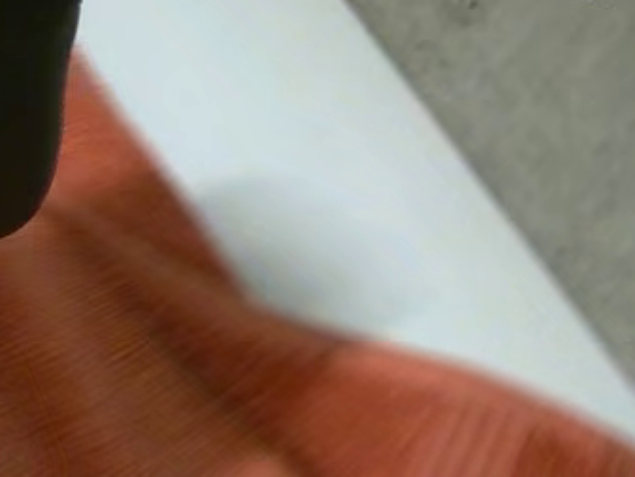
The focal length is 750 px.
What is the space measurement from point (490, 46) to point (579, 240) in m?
0.160

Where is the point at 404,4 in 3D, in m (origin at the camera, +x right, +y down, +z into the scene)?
(0.067, -0.182, 0.563)

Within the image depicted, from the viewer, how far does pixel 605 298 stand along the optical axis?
54.4cm

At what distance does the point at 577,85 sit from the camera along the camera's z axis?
1.695 feet

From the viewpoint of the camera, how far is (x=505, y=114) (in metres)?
0.546

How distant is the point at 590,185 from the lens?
0.529 meters

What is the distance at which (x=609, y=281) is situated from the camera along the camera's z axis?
539mm

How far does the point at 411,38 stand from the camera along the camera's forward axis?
56.7 centimetres

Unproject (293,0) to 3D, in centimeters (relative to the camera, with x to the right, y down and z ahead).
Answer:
(-1.6, -16.2, 49.9)

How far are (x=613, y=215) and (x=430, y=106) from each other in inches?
6.32

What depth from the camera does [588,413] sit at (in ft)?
1.472

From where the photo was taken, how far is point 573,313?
21.36 inches

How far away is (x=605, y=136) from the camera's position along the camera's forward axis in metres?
0.516

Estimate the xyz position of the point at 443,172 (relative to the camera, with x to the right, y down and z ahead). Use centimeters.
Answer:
(9.0, -4.7, 52.2)

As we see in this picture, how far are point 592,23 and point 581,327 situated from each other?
0.725ft
